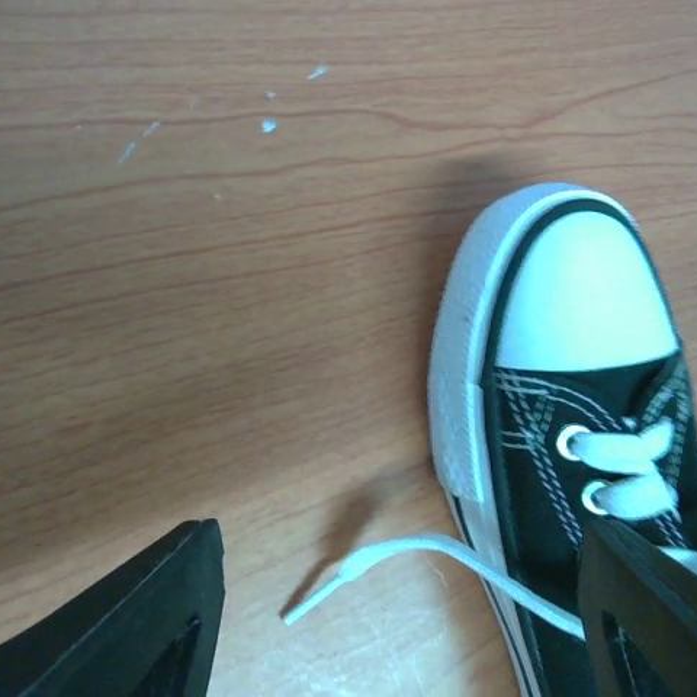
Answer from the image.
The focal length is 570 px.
(1) my fingertips and the shoe at (x=564, y=427), less than 2 in apart?
Solution: no
